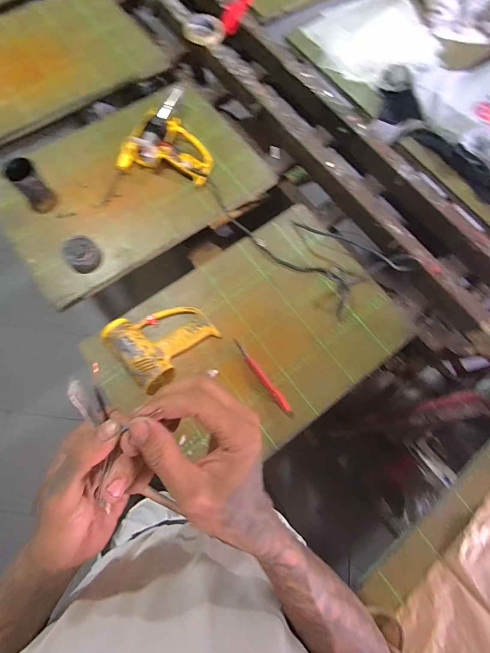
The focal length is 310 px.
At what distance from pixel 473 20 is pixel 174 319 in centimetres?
128.2

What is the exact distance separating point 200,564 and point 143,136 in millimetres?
840

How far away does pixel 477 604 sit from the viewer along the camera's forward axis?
52.3cm

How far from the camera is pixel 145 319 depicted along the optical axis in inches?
24.94

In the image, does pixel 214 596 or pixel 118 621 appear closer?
pixel 118 621

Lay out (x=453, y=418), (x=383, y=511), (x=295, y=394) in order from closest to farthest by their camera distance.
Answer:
1. (x=295, y=394)
2. (x=453, y=418)
3. (x=383, y=511)

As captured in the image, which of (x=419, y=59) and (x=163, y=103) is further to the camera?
(x=419, y=59)

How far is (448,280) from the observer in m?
0.674

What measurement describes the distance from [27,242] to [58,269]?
0.415ft

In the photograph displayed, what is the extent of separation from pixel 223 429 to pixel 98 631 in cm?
18.5

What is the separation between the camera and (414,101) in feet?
2.708

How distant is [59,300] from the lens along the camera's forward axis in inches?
26.02

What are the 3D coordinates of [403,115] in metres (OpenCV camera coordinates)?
(0.429, -0.570, 0.842)

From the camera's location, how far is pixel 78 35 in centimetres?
89.2

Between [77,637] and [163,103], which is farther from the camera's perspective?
[163,103]

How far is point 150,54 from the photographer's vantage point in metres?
0.902

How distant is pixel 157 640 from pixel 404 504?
1.194 m

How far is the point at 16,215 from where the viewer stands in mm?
702

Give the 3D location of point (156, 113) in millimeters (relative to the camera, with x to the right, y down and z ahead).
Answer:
(-216, -520, 760)

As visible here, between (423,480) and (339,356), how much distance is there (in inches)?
31.43

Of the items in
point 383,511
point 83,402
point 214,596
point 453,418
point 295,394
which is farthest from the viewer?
point 383,511

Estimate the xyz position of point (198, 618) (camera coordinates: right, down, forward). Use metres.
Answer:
(-0.036, 0.226, 0.240)

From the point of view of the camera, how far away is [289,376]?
639 millimetres
